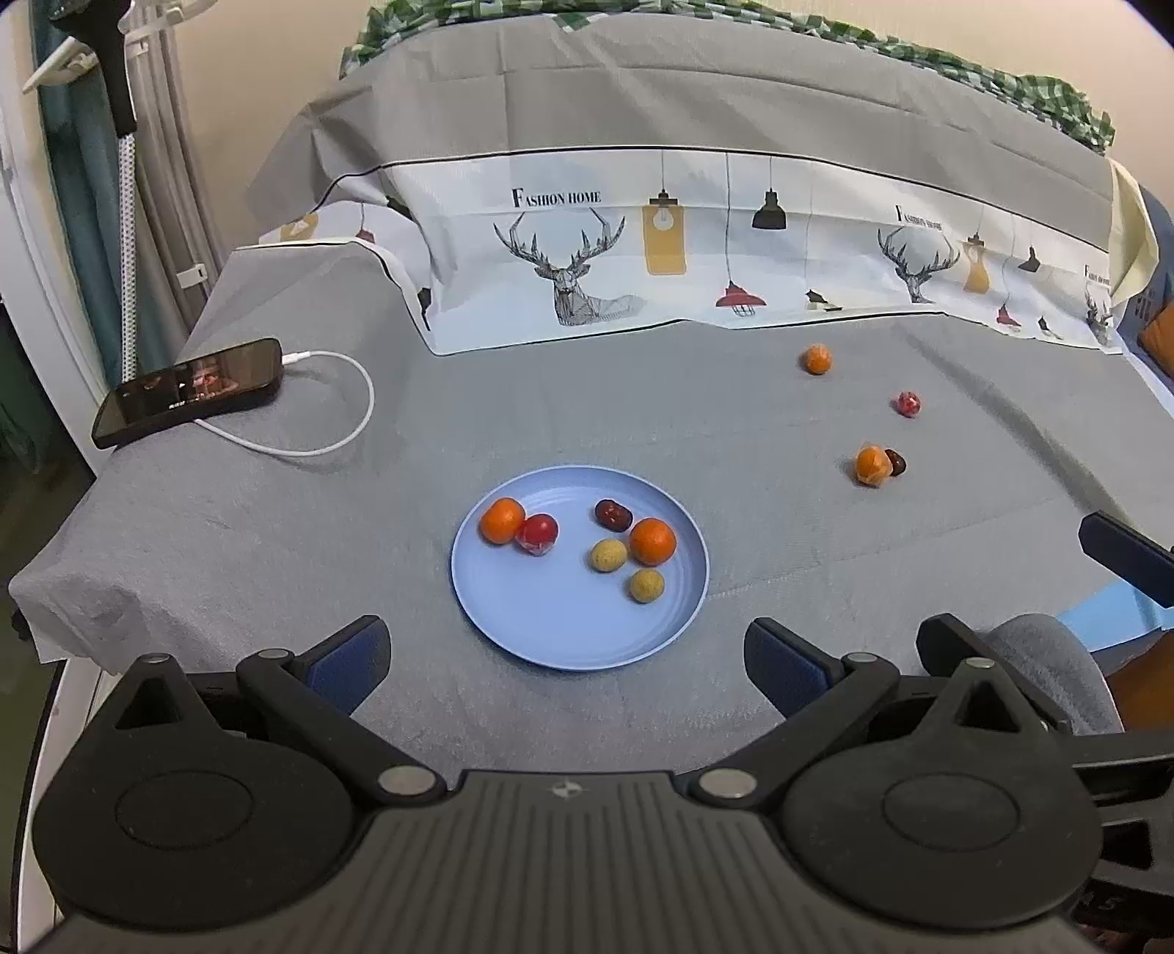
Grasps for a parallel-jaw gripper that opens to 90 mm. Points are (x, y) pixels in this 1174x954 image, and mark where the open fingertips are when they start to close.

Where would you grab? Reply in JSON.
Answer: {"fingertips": [[846, 458], [895, 484]]}

